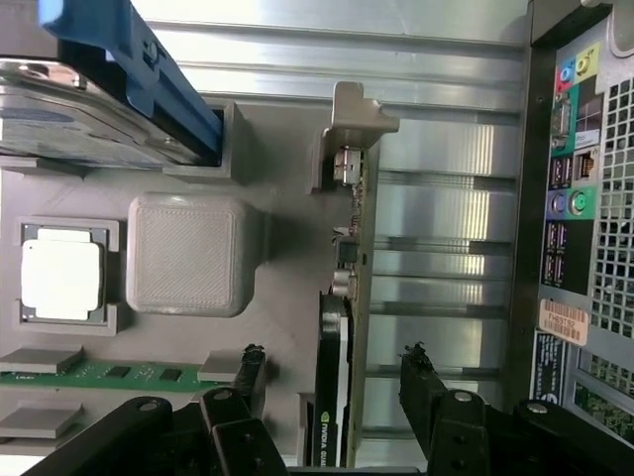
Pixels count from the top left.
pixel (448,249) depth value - 239 millimeters
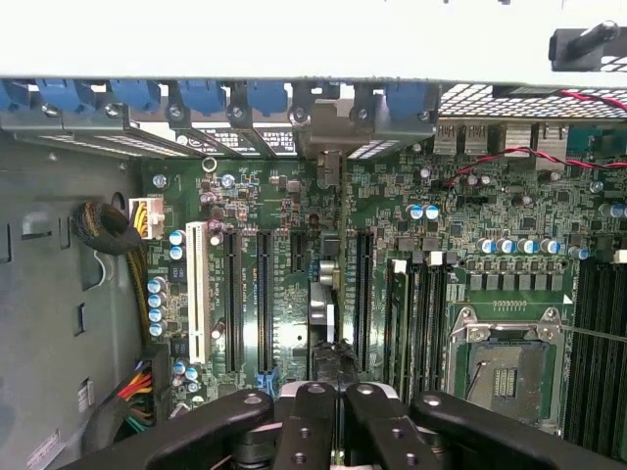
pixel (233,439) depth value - 92 millimeters
